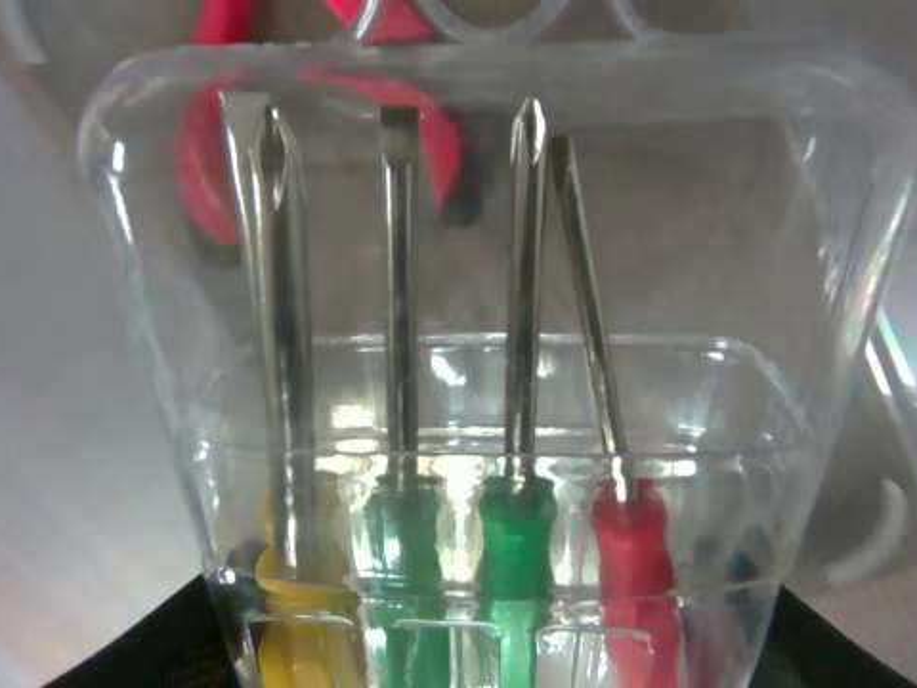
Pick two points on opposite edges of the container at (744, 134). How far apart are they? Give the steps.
Physical size ≈ 20.5 cm
Edges: (153, 372), (852, 360)
Size in pixels = √((852 − 153)² + (372 − 360)²) = 699 px
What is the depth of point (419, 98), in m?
0.15
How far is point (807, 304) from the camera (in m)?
0.16
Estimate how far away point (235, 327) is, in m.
0.18
